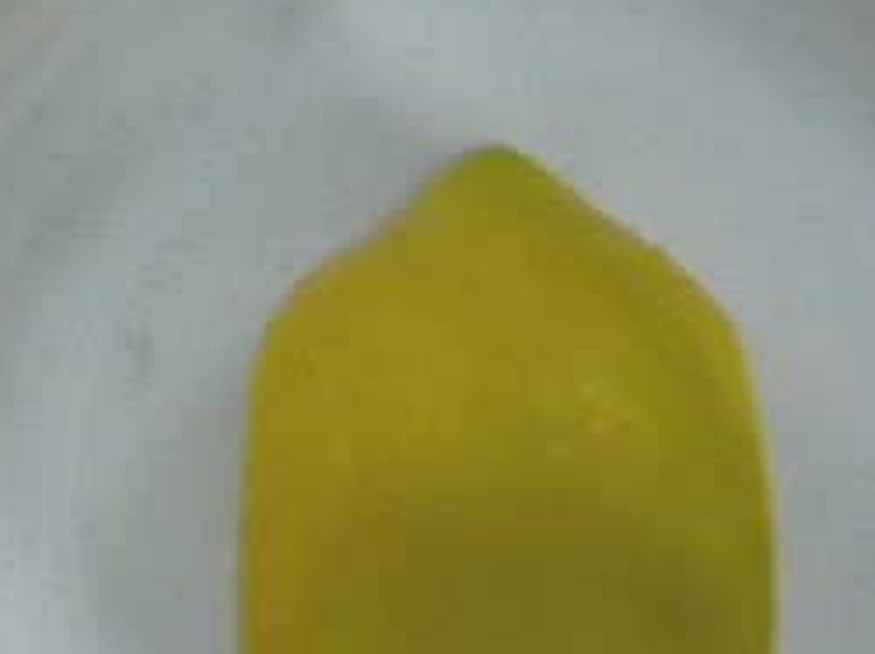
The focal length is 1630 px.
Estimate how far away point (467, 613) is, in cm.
15.3
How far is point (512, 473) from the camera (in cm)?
15.2
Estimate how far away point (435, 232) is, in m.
0.167
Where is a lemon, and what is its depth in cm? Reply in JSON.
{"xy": [502, 477], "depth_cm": 15.2}
